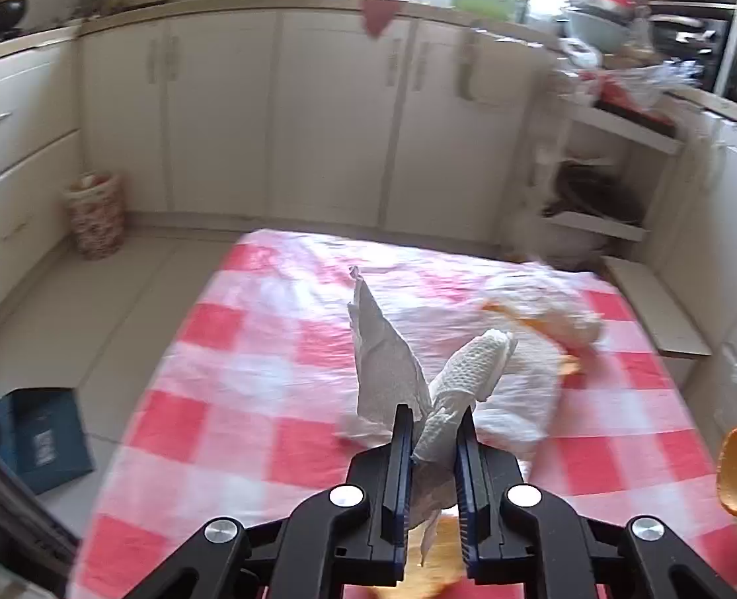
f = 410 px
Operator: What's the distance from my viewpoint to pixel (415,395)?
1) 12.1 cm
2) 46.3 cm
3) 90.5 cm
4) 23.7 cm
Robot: 1) 12.1 cm
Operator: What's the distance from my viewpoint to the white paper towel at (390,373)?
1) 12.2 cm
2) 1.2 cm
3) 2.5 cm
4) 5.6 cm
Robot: 1) 12.2 cm
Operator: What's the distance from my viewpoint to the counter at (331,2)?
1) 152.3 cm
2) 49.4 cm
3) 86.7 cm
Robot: 3) 86.7 cm
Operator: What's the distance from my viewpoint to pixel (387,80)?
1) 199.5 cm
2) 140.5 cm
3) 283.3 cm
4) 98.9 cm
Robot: 4) 98.9 cm
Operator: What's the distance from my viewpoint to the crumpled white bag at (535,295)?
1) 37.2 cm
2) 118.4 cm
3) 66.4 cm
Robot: 1) 37.2 cm
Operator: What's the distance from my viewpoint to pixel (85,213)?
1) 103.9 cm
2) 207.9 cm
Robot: 1) 103.9 cm
